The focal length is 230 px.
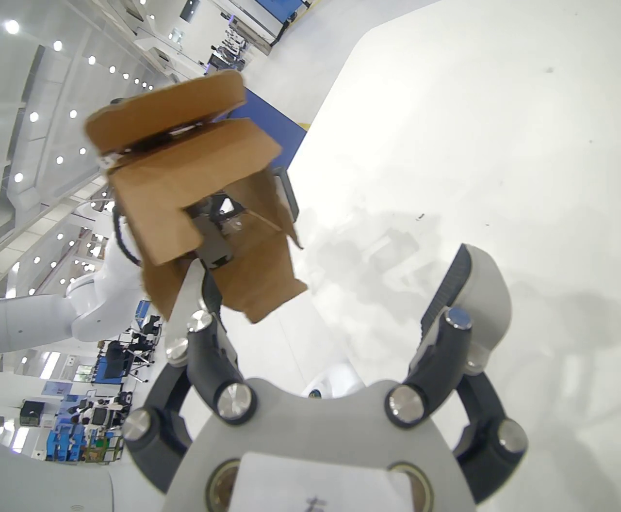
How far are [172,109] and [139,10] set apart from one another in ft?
24.576

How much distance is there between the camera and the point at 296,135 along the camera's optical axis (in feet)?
4.470

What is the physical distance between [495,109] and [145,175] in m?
0.353

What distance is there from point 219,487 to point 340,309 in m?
0.308

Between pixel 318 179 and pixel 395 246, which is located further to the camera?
pixel 318 179

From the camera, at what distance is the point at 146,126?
104mm

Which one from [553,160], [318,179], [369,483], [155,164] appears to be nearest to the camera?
[369,483]

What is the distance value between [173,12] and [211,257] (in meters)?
7.237

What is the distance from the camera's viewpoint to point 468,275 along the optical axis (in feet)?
0.265

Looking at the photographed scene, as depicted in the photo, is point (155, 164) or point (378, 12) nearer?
point (155, 164)

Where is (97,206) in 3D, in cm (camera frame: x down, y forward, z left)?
(-95.4, 496.6, 501.9)

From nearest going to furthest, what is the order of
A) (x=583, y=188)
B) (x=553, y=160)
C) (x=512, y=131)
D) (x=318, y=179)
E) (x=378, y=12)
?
(x=583, y=188) < (x=553, y=160) < (x=512, y=131) < (x=318, y=179) < (x=378, y=12)

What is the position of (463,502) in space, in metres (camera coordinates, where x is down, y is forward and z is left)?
(0.050, 0.043, -0.028)

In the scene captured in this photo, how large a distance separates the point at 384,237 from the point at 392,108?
0.244m

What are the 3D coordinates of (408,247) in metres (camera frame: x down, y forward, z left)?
(-0.001, 0.294, -0.113)

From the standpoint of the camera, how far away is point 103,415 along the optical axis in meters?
3.541

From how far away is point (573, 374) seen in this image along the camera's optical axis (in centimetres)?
15.8

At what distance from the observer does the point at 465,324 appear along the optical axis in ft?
0.229

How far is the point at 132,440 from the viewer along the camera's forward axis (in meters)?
0.059

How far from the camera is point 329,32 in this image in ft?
8.946

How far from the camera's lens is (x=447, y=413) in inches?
8.24

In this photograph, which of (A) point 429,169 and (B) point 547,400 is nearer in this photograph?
(B) point 547,400

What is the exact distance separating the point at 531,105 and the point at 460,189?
0.359ft
